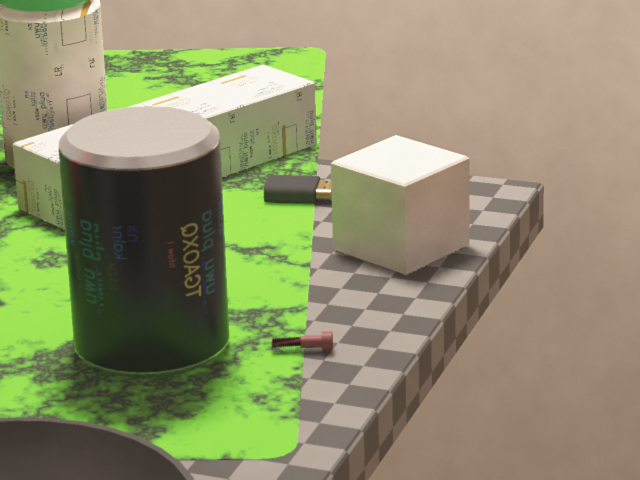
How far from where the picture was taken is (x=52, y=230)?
119.7cm

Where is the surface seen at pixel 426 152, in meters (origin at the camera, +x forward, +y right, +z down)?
(1.150, 0.055, -0.045)

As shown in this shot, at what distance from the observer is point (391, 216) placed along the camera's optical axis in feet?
3.686

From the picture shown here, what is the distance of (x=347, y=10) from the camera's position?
1642mm

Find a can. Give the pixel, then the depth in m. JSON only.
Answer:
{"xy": [145, 240], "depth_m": 1.000}

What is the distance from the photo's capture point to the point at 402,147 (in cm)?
115.7

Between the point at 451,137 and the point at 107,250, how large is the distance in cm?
68.0

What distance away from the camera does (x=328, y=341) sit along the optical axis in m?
1.048

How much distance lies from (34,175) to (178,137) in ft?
0.699

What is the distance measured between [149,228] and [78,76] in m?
0.263

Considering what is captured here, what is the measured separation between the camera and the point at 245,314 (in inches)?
43.03

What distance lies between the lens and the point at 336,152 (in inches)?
66.56

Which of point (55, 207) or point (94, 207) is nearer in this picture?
point (94, 207)

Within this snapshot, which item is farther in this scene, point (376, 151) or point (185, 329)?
point (376, 151)

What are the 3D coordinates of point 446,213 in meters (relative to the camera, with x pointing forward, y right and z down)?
(1.141, 0.065, -0.014)

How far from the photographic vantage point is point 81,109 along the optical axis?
4.094 feet

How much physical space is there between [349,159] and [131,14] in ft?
1.969

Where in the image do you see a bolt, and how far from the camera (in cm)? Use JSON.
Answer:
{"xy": [306, 341], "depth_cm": 104.9}

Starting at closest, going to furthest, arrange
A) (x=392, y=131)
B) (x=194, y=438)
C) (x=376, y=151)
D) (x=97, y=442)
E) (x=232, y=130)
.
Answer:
(x=97, y=442) < (x=194, y=438) < (x=376, y=151) < (x=232, y=130) < (x=392, y=131)
